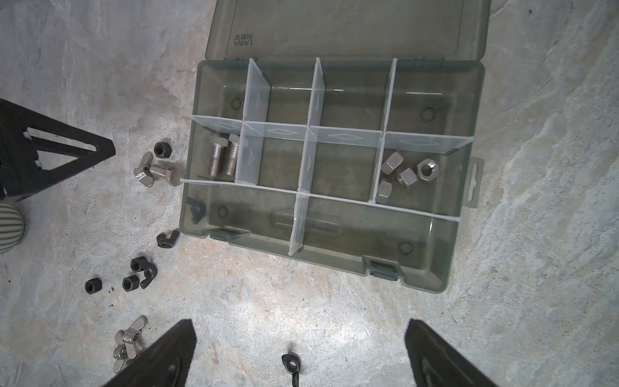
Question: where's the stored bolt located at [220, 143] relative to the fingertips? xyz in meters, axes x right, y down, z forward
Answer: [-0.101, -0.129, 0.186]

